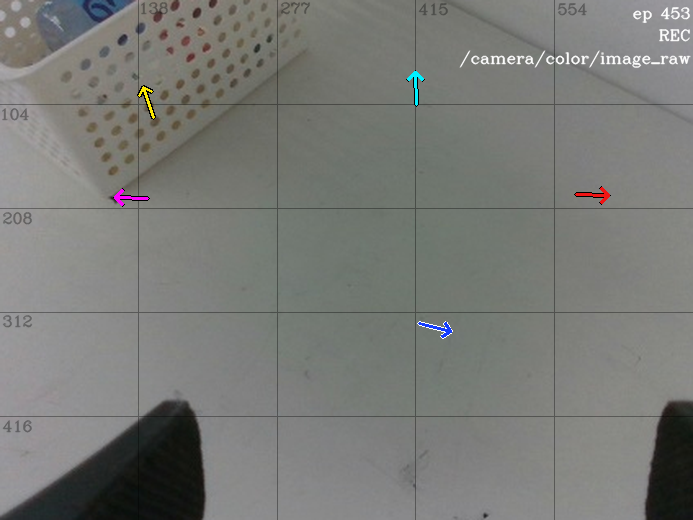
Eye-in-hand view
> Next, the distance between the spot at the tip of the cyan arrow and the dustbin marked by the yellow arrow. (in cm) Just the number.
24.1
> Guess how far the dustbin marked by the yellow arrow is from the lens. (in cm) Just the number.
55.0
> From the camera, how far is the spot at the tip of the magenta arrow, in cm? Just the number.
60.7
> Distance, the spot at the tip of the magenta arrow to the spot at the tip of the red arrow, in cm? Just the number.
39.2
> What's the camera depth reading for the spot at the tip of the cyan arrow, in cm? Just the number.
66.0
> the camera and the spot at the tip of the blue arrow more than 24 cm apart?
yep
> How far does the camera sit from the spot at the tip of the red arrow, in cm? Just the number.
56.9
